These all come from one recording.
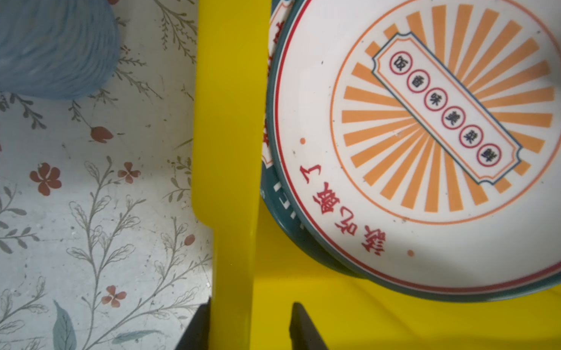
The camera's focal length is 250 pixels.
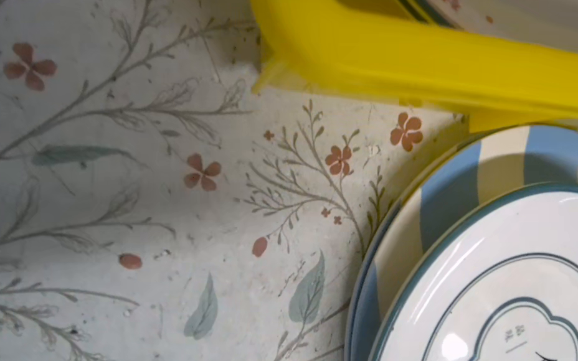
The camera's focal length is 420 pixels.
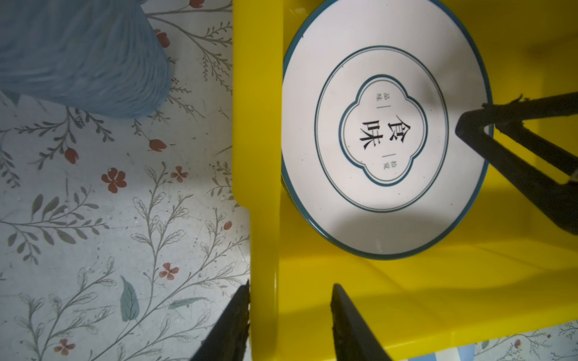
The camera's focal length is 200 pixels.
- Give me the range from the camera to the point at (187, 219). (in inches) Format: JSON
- {"answer_in": 6.6}
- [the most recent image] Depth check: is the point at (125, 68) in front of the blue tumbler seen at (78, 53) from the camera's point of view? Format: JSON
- {"answer": false}
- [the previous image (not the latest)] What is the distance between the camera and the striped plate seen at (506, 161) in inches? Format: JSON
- {"answer_in": 7.7}
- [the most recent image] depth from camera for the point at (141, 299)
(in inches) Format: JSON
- {"answer_in": 6.5}
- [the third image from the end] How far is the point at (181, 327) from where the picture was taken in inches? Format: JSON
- {"answer_in": 6.6}
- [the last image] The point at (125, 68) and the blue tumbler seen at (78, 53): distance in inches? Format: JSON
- {"answer_in": 1.0}
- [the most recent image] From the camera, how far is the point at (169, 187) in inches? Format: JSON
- {"answer_in": 6.5}
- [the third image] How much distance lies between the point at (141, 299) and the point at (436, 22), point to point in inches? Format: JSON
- {"answer_in": 12.5}
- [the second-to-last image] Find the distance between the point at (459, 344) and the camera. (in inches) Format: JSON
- {"answer_in": 7.4}
